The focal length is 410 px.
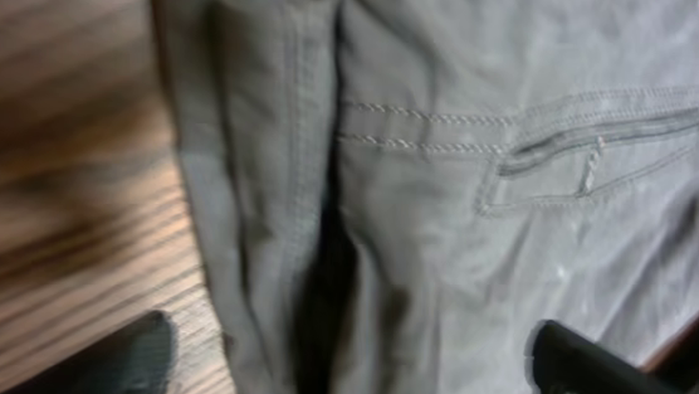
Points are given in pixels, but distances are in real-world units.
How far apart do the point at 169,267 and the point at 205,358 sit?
3.5cm

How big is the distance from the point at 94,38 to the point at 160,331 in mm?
67

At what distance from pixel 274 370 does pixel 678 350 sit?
39.9 centimetres

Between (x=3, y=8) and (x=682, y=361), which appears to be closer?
(x=3, y=8)

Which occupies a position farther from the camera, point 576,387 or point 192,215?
point 192,215

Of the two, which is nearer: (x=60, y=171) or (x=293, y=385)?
(x=60, y=171)

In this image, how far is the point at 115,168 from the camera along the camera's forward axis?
101mm

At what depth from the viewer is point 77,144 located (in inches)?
3.75

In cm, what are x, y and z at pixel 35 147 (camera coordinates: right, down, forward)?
(-7.0, -1.1, 9.1)

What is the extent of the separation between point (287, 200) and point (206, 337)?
0.163 ft

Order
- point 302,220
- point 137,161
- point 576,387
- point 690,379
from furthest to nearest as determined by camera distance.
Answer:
point 690,379 → point 302,220 → point 137,161 → point 576,387

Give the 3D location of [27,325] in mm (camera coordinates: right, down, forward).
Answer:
(-80, 32, 102)

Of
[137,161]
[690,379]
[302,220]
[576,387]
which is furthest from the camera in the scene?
[690,379]

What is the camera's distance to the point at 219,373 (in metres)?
0.134

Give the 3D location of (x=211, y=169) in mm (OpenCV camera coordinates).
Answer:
(-38, -8, 113)

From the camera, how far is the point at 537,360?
9.3cm

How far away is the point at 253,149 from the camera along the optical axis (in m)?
0.117

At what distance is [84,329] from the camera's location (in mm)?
109

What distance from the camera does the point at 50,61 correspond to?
88 mm

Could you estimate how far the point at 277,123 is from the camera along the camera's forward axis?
0.384 feet

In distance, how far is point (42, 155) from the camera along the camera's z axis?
0.303ft

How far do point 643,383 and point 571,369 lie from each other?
16 millimetres

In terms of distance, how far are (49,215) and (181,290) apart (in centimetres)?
3.9
